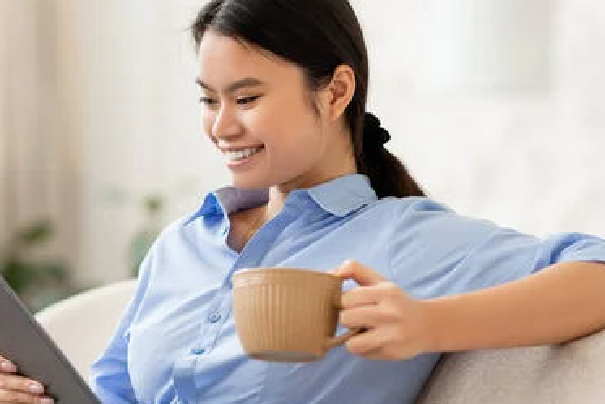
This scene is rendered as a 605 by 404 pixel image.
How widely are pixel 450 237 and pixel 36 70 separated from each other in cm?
327

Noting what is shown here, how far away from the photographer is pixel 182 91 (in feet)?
14.2

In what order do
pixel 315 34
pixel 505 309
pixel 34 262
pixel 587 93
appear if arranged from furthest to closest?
pixel 34 262 > pixel 587 93 > pixel 315 34 > pixel 505 309

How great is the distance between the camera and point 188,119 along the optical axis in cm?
430

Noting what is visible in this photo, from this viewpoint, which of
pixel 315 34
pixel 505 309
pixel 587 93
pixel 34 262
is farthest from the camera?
pixel 34 262

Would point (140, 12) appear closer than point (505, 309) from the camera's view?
No

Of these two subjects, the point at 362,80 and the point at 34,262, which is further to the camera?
the point at 34,262

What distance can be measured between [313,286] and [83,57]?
3.57 meters

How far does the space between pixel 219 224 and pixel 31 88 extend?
2.90 m

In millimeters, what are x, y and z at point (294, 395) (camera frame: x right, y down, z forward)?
(-9, 209, 1419)

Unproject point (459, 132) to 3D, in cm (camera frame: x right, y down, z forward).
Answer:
(43, -19, 363)

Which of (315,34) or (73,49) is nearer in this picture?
(315,34)

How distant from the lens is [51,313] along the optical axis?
2126 millimetres

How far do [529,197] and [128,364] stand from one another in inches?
81.6

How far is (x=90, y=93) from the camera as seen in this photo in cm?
456

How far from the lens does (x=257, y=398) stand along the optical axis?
1.43 m

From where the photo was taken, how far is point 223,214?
167 cm

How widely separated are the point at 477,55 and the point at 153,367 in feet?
4.87

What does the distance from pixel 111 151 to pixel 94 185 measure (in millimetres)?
144

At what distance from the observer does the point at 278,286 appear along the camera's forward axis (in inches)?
44.6

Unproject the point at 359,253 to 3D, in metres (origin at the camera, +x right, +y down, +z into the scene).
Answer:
(0.06, 0.06, 1.46)

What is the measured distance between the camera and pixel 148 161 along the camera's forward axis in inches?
173

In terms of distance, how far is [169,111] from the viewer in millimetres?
4363
